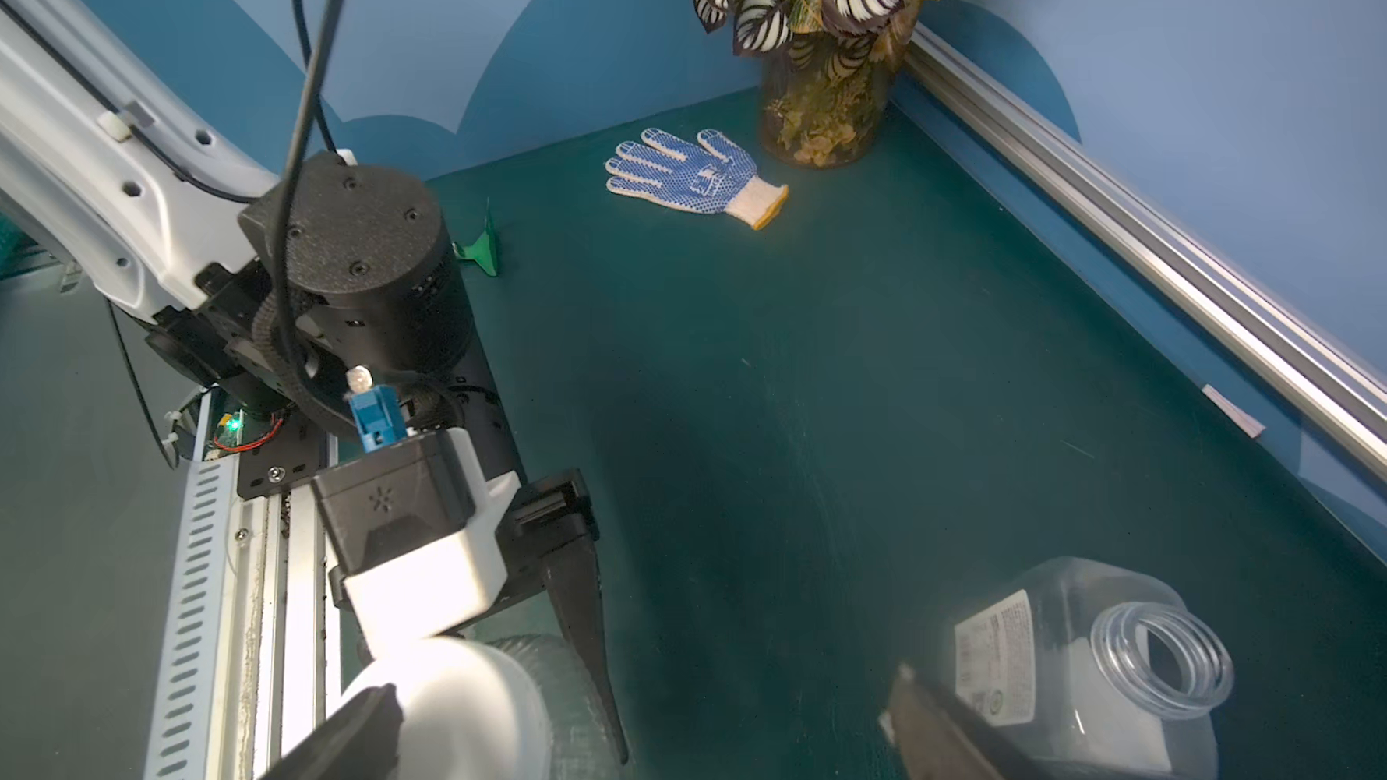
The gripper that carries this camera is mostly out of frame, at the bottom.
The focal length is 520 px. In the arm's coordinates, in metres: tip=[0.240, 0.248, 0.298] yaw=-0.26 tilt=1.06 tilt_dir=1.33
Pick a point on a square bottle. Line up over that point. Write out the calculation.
Square bottle: pixel (1089, 686)
Where the gripper would land: (667, 779)
Gap right in the picture ~ 0.177 m
Gap up in the picture ~ 0.027 m
Picture right, in the arm's axes = (cos(yaw), sin(yaw)) = (cos(-0.26), sin(-0.26)) = (0.966, -0.257)
Picture up, in the arm's axes = (-sin(yaw), cos(yaw)) = (0.257, 0.966)
Move = gap right * picture right + gap up * picture up = 0.177 * (0.966, -0.257) + 0.027 * (0.257, 0.966) = (0.178, -0.019) m
Target = tip + move = (0.240, 0.248) + (0.178, -0.019) = (0.418, 0.229) m
Distance to move = sqrt(0.178**2 + (-0.019)**2) = 0.179 m
Lined up already (within 0.02 m)? 0.179 >= 0.02, so no
